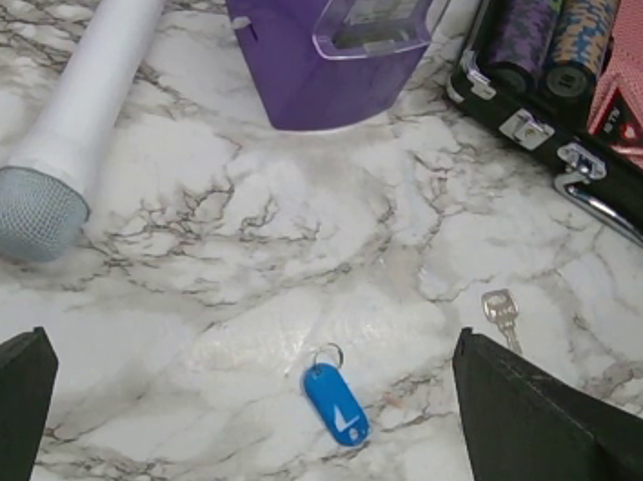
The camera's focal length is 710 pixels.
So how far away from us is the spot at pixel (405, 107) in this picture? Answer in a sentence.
Relative to the camera, the spot at pixel (405, 107) sits at a depth of 48.3 cm.
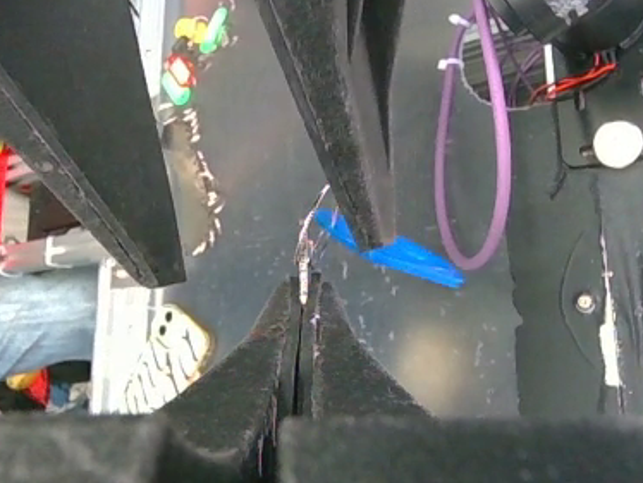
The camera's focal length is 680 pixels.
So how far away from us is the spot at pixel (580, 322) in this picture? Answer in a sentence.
Relative to the camera, the spot at pixel (580, 322) sits at a depth of 41.6 cm.
